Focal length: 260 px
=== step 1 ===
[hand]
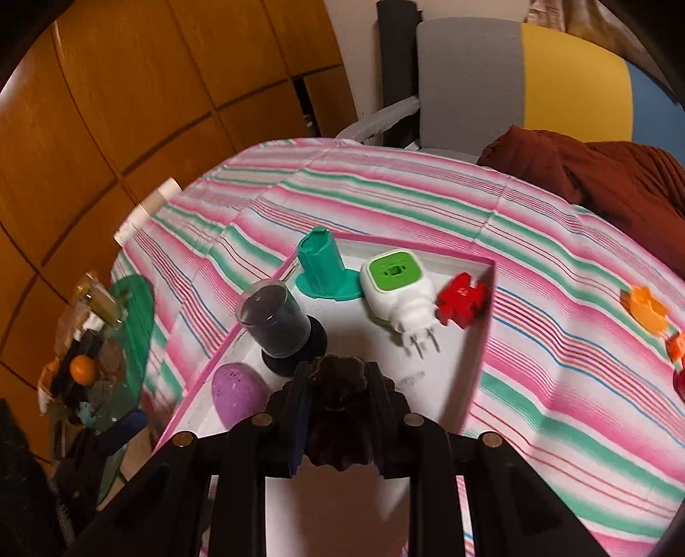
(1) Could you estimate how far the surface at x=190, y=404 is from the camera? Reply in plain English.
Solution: The surface at x=190, y=404 is at a depth of 18.2 centimetres.
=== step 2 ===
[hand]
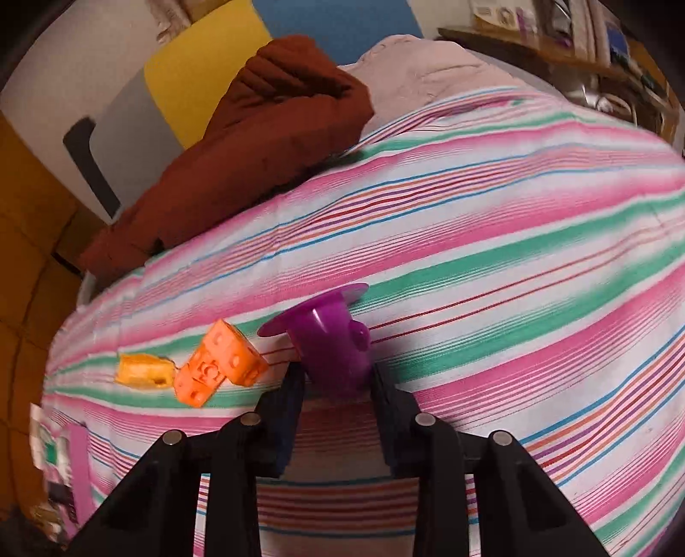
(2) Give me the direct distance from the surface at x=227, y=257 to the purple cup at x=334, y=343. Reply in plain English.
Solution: The straight-line distance between the surface at x=227, y=257 and the purple cup at x=334, y=343 is 14.4 centimetres.
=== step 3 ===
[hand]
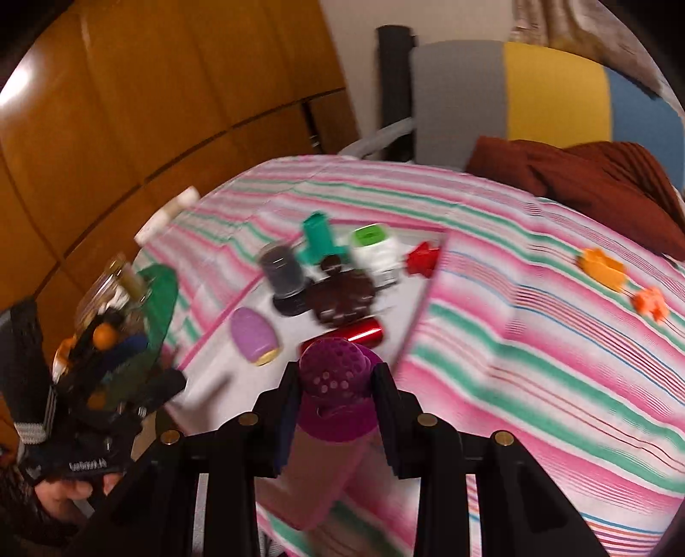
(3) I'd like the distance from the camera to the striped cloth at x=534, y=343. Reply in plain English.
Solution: From the look of it, the striped cloth at x=534, y=343 is 17.7 centimetres from the camera.
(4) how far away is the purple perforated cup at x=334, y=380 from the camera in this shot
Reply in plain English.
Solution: The purple perforated cup at x=334, y=380 appears at a camera distance of 10.0 centimetres.
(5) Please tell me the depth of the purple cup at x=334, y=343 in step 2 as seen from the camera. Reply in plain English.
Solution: From the look of it, the purple cup at x=334, y=343 in step 2 is 11.0 centimetres from the camera.
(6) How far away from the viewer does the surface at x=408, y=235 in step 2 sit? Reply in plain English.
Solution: The depth of the surface at x=408, y=235 in step 2 is 15.5 centimetres.
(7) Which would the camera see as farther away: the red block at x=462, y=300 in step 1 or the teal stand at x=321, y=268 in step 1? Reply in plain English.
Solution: Checking the red block at x=462, y=300 in step 1 against the teal stand at x=321, y=268 in step 1, the farther from the camera turns out to be the teal stand.
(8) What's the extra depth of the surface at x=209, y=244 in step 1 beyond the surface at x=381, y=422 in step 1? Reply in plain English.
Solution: Compared with the surface at x=381, y=422 in step 1, the surface at x=209, y=244 in step 1 is farther from the lens by 29.5 centimetres.
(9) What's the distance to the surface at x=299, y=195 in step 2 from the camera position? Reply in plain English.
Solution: The distance between the lens and the surface at x=299, y=195 in step 2 is 20.8 centimetres.
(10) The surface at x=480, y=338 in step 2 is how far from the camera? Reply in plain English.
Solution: The distance between the lens and the surface at x=480, y=338 in step 2 is 11.5 centimetres.
